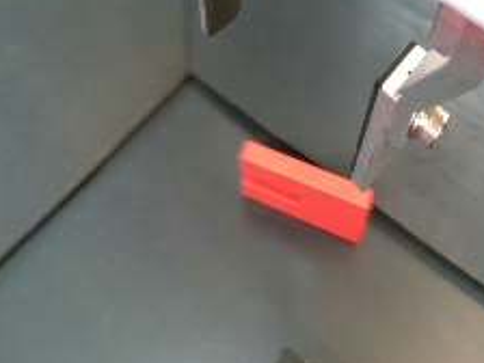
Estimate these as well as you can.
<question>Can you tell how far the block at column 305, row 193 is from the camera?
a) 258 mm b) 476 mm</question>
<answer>a) 258 mm</answer>
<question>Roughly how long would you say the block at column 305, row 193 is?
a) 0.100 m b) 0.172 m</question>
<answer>a) 0.100 m</answer>
